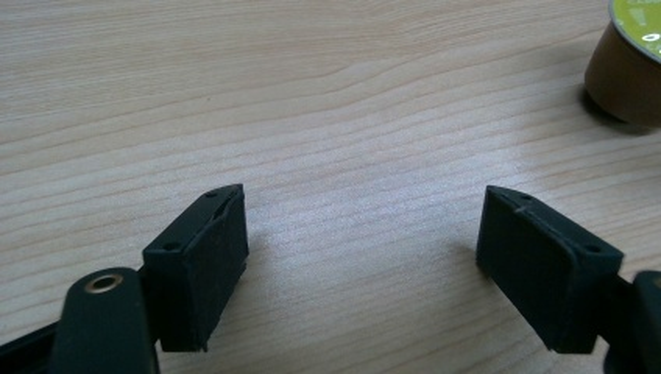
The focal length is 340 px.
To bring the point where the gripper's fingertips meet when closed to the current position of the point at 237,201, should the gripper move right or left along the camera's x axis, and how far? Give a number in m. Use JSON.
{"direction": "left", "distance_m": 0.032}

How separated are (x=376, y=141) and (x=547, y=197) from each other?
6.3cm

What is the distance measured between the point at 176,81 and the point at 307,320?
11.1 cm

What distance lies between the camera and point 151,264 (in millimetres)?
60

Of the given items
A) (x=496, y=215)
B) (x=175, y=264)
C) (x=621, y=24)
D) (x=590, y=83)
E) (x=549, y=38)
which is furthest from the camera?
(x=549, y=38)

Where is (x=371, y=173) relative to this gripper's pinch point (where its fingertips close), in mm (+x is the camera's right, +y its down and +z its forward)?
(5, -12, 8)

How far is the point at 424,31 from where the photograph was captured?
0.519 ft

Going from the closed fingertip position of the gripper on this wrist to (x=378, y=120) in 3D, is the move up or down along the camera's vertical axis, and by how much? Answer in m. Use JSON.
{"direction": "up", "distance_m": 0.034}

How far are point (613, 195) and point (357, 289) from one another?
0.095 m

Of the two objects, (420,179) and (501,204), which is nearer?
(501,204)

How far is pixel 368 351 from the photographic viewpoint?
9.4 cm

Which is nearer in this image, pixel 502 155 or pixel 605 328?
pixel 605 328

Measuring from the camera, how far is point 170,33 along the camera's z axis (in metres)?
0.157

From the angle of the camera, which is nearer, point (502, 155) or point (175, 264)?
point (175, 264)

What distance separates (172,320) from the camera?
0.064 metres

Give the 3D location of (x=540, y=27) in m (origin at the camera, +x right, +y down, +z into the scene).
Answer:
(0.100, -0.077, 0.161)

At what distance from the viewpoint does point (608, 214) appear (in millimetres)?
113

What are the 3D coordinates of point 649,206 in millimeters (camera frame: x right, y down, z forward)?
(108, 6, 114)

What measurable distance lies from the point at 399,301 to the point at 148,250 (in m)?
0.070

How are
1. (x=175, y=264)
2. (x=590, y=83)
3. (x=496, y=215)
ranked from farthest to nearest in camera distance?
1. (x=590, y=83)
2. (x=496, y=215)
3. (x=175, y=264)

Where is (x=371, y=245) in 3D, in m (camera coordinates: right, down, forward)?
(0.013, 0.019, 0.109)

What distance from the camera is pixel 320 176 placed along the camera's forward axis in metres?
0.120

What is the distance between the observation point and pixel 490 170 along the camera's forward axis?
12.2 centimetres

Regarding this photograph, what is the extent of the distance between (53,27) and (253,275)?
0.158m

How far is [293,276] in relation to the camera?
0.342ft

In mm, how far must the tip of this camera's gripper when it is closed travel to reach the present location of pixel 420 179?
25
